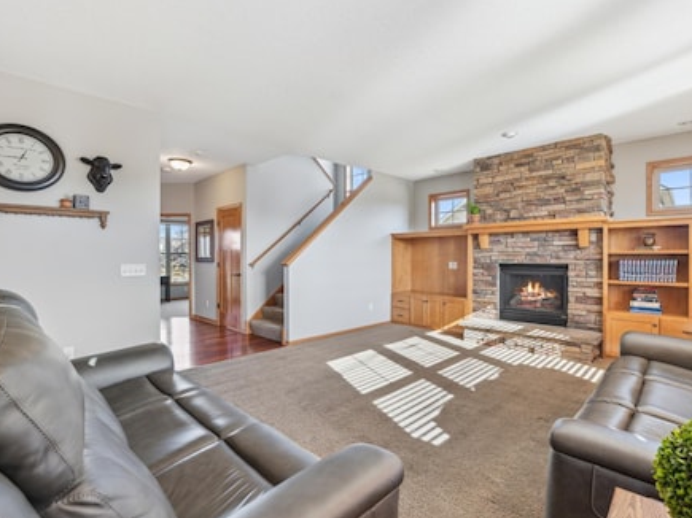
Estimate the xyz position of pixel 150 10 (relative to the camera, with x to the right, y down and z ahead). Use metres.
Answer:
(-1.09, -1.42, 2.18)

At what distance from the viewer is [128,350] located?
2.24m

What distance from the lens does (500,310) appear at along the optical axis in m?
4.99

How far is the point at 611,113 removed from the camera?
132 inches

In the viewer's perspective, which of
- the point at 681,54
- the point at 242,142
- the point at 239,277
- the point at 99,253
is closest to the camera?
the point at 681,54

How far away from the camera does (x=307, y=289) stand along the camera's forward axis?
527cm

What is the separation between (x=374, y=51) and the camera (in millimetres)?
2463

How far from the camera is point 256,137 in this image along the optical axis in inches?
173

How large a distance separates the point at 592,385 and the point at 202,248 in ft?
21.4

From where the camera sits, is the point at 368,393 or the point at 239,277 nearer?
the point at 368,393

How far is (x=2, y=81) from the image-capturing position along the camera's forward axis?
301 centimetres

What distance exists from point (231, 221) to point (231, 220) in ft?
0.09

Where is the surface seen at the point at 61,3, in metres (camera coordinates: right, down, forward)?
(-1.56, -1.42, 2.17)

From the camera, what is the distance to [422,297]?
237 inches

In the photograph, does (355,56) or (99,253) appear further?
(99,253)

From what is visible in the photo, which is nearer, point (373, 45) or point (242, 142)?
point (373, 45)

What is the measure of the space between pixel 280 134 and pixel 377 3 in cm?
236

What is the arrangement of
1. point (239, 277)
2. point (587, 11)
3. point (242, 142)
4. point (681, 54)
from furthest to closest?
1. point (239, 277)
2. point (242, 142)
3. point (681, 54)
4. point (587, 11)

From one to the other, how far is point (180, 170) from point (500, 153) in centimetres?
499

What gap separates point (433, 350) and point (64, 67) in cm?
432

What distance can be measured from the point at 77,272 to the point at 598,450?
3.86 metres

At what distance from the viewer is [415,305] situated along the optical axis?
6.11 m

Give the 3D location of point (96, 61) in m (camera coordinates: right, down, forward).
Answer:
(-1.76, -1.42, 2.78)
